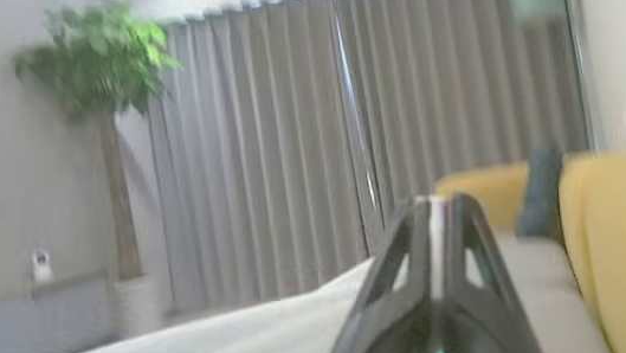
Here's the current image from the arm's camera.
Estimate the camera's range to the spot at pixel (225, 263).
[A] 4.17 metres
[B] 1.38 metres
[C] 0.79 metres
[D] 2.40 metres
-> A
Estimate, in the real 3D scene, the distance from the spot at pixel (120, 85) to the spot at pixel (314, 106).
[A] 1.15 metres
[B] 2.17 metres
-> A
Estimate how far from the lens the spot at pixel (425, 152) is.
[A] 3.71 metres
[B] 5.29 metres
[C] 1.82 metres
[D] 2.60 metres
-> A
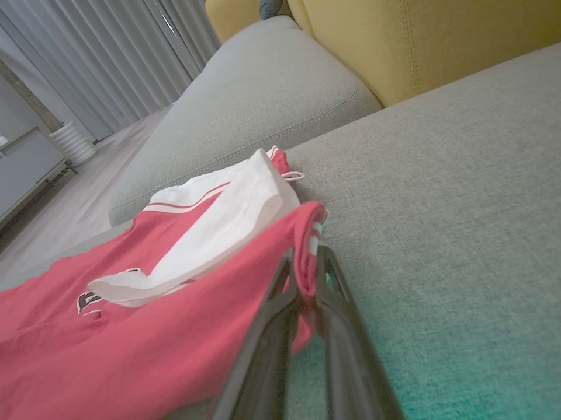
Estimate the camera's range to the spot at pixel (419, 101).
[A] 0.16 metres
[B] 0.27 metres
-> B
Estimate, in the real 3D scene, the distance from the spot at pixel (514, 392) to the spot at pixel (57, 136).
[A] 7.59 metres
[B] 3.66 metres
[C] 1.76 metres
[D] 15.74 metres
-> B
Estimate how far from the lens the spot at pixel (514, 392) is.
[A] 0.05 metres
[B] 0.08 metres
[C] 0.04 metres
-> B
